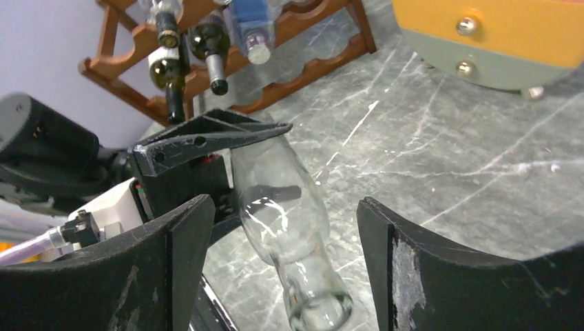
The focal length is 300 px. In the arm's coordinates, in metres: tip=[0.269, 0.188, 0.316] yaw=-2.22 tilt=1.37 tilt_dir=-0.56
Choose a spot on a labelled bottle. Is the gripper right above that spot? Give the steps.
Labelled bottle: at (250, 20)
Where the gripper would land: (392, 275)
Offset right in the picture ≈ -0.122 m
Offset up in the picture ≈ 0.337 m
Picture right, in the arm's axes = (cos(yaw), sin(yaw)) = (cos(-2.22), sin(-2.22)) = (-0.605, -0.797)
Picture up, in the arm's axes = (-sin(yaw), cos(yaw)) = (0.797, -0.605)
Move = offset right × picture right + offset up × picture up = -0.122 × (-0.605, -0.797) + 0.337 × (0.797, -0.605) = (0.342, -0.107) m
New position = tip + move = (0.269, 0.188) + (0.342, -0.107) = (0.611, 0.081) m
Distance to move = √(0.342² + (-0.107)²) = 0.358 m
Lined up (within 0.02 m)? 0.358 ≥ 0.02, so no
